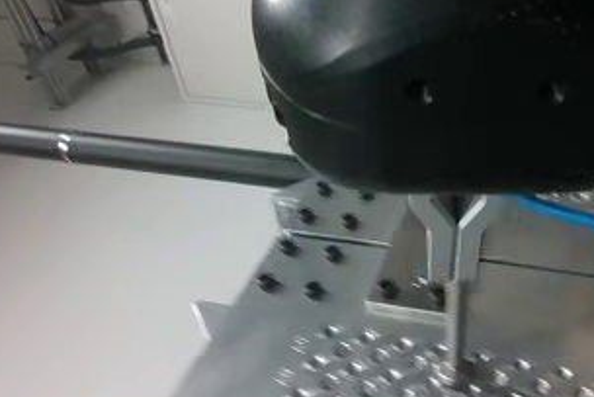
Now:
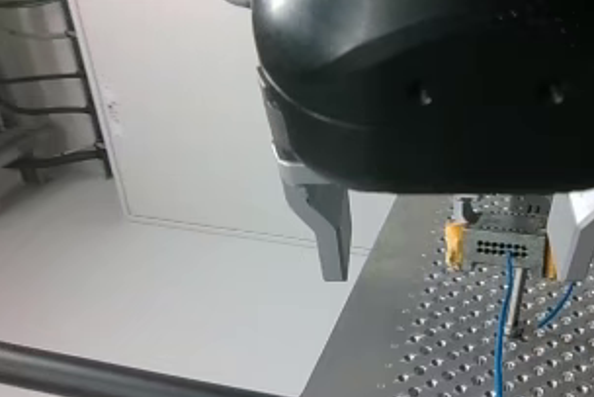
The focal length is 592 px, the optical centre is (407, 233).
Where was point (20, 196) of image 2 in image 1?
[86, 87]
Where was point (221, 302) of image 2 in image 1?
hidden
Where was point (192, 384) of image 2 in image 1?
[233, 151]
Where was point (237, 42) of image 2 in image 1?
out of view
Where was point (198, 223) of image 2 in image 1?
[250, 101]
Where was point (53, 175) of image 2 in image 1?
[114, 65]
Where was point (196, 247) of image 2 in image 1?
[250, 123]
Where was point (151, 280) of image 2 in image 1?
hidden
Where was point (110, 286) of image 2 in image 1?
hidden
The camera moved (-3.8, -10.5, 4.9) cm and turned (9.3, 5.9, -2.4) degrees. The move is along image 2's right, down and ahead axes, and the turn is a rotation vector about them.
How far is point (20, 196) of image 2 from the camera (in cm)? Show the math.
Match in image 1: (86, 87)
Lens distortion: small
Without the rotation = (86, 87) rotated by (-9.3, -5.9, 2.4) degrees = (18, 165)
Disparity in y = 165 − 196 = -31 px
Pixels from centre = 165 − 233 = -68 px
Depth = (focal length × move down − pixels from centre × move ahead) / disparity = (592 × (-10.5) − (-68) × 4.9) / (-31) = (-6216 − (-333.2)) / (-31) = -5882.8 / (-31) = 189.8 cm
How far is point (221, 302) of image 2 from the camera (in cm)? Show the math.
Match in image 1: hidden, so can't triangulate
Depth ≈ 151.6 cm
